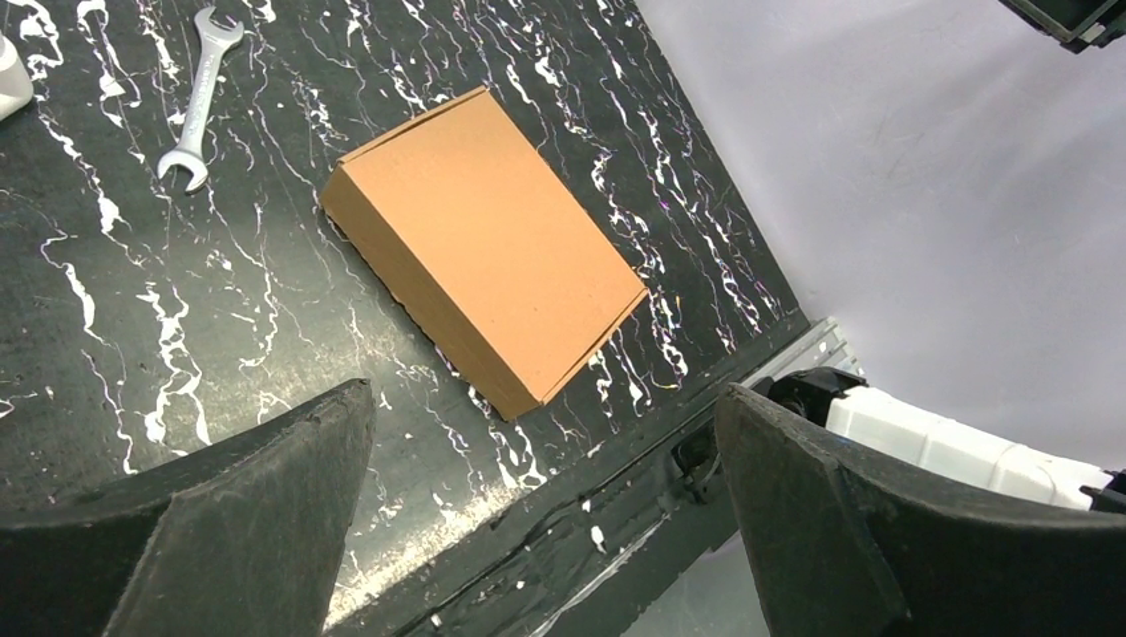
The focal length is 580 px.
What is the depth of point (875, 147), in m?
0.72
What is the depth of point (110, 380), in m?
0.39
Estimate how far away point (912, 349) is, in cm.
77.6
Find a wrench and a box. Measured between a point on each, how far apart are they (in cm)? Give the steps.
Wrench: pixel (221, 39), depth ≈ 49.6 cm
Box: pixel (474, 235), depth ≈ 50.1 cm
Gap across the image ≈ 28.1 cm
Depth gap = 50.1 − 49.6 = 0.5 cm
Straight-line distance = √(gap across the image² + depth gap²) = √(28.1² + 0.5²) = 28.1 cm
